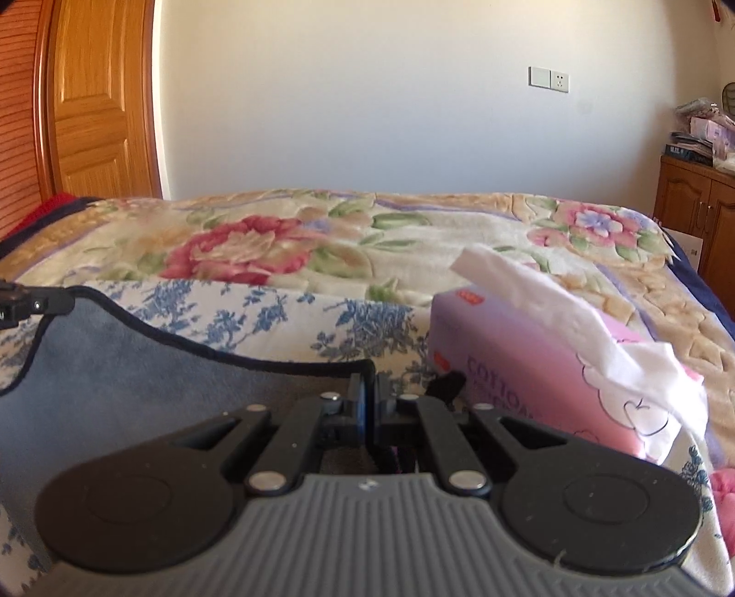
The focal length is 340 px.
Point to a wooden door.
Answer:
(92, 97)

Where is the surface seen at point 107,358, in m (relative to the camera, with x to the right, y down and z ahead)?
(-0.182, 0.040, 0.182)

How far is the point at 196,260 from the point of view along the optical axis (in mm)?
464

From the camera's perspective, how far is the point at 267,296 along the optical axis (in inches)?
12.15

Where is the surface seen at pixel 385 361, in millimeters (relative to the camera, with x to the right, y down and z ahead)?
(11, 42, 236)

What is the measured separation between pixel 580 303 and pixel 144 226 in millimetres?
802

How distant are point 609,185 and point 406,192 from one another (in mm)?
916

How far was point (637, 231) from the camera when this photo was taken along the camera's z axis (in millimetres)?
503

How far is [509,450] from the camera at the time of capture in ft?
0.21

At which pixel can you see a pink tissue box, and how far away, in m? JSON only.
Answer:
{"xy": [551, 372], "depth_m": 0.132}

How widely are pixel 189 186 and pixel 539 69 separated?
1.82 meters

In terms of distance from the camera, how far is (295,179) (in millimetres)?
1484

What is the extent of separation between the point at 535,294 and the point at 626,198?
4.983 feet

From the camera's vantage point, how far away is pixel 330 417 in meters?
0.09

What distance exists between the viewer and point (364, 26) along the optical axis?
1068 mm

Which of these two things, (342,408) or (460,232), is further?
(460,232)

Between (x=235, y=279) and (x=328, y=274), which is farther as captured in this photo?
(x=328, y=274)

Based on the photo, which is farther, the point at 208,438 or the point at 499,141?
the point at 499,141

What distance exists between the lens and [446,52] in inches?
41.95
